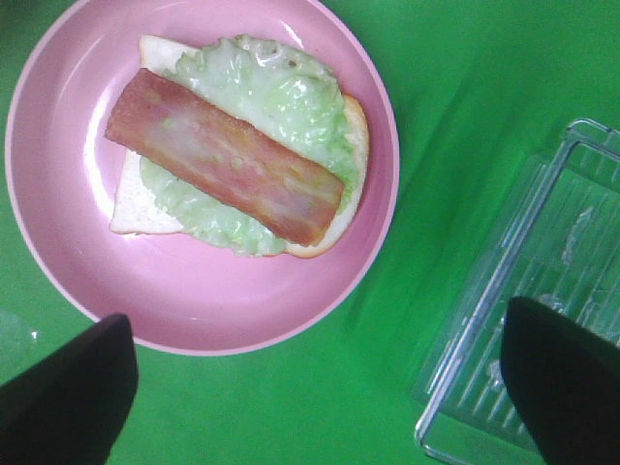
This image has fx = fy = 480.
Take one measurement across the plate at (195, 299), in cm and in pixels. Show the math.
Real size ≈ 20.0 cm
Edge pixels: (8, 177), (397, 177)
Apparent size = 397 - 8 = 389 px
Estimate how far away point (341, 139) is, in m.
0.26
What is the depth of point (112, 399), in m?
0.11
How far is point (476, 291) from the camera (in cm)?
30.0
